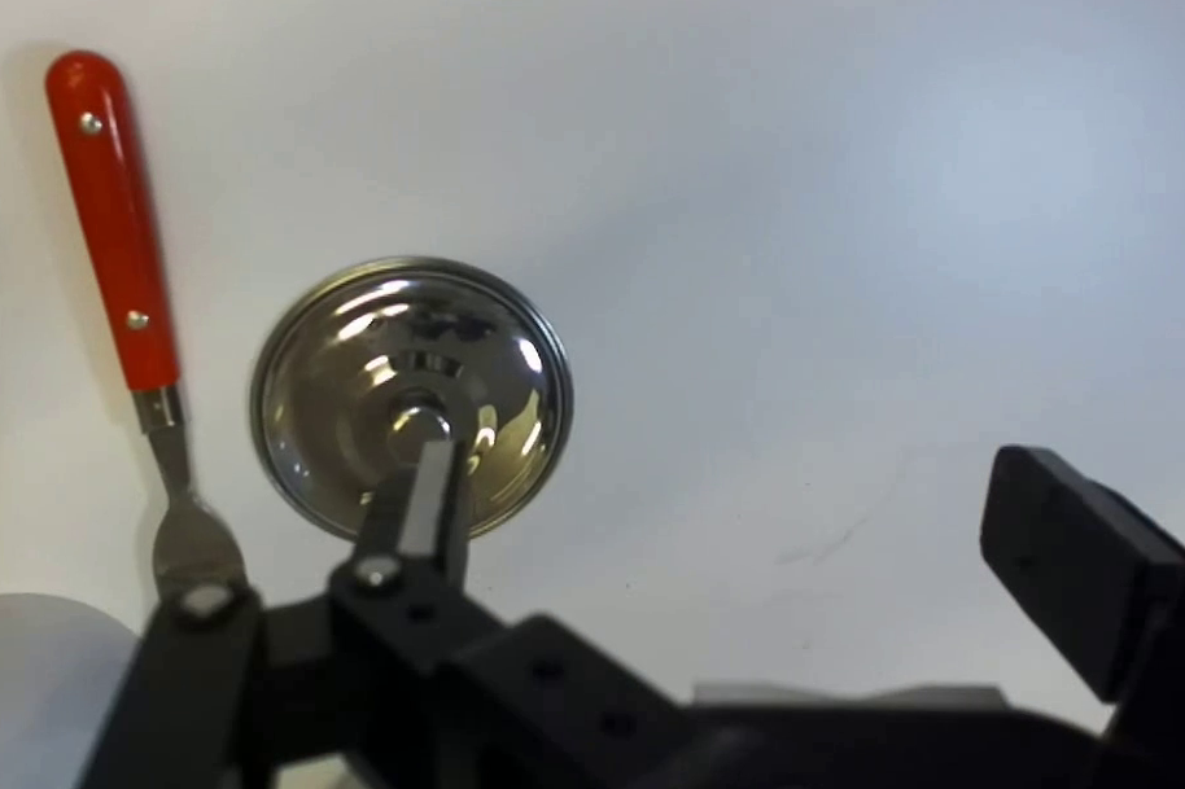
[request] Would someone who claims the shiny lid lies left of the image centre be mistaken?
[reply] no
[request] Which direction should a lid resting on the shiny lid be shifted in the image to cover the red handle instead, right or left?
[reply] left
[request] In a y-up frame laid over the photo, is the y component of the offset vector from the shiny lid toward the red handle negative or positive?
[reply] positive
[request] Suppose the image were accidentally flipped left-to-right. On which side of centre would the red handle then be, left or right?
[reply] right
